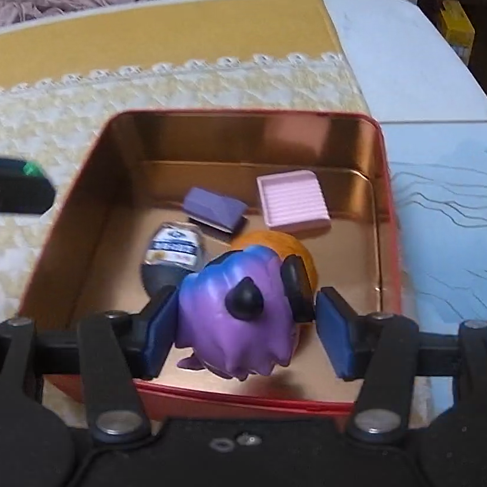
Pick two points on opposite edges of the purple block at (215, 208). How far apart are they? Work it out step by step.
Real span: about 2.3 cm
Endpoints: (208, 227), (221, 194)
Span in pixels = sqrt((221 - 208)^2 + (227 - 194)^2) = 35 px
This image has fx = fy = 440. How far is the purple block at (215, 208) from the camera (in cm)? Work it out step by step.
Distance = focal length * real span / span in pixels = 440 * 2.3 / 35 = 28.9 cm
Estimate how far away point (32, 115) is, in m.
0.408
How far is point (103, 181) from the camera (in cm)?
28.6
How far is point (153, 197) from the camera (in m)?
0.311
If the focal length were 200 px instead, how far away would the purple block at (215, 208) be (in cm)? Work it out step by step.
Distance = focal length * real span / span in pixels = 200 * 2.3 / 35 = 13.1 cm
